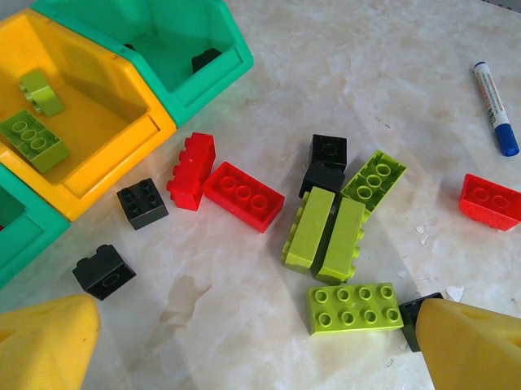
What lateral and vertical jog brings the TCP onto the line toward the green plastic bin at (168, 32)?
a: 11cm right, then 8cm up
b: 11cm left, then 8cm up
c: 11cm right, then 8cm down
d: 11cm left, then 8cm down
b: 11cm left, then 8cm up
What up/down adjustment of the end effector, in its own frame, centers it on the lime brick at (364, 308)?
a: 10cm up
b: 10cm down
b: 10cm down
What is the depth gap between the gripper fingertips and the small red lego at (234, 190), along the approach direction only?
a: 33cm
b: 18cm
b: 18cm
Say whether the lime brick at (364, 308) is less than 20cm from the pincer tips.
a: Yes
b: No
a: Yes
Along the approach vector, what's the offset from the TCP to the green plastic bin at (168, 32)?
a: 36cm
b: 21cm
a: 36cm
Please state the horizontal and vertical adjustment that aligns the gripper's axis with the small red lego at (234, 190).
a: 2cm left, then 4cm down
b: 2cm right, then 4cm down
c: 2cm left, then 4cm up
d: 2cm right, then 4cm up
a: 2cm left, then 4cm down
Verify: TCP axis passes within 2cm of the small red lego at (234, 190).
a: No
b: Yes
a: No
